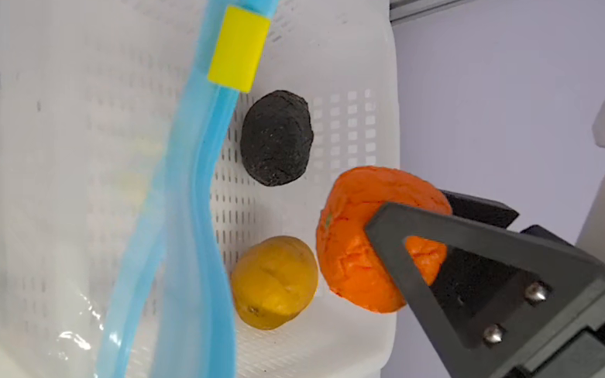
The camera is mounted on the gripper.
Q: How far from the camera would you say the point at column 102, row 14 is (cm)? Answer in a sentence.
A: It's roughly 32.9 cm from the lens.
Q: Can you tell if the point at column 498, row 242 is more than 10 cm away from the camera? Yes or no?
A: yes
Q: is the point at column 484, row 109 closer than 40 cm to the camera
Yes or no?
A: no
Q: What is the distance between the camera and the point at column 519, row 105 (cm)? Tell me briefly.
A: Depth: 80.1 cm.
